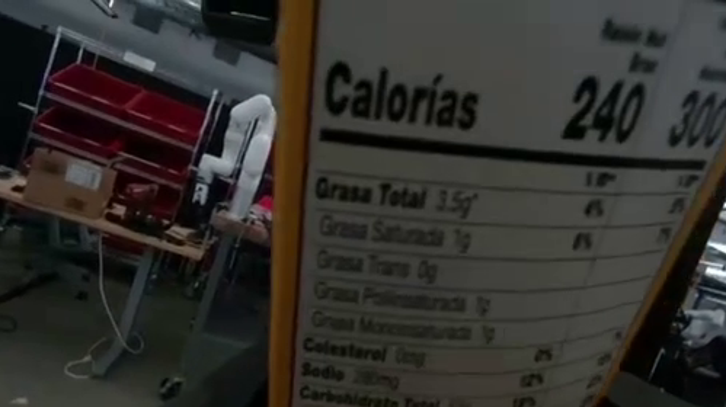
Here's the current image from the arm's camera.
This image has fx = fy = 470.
Question: Looking at the box at (70, 183), how wide is it? Give it in m.
Answer: Around 0.24m.

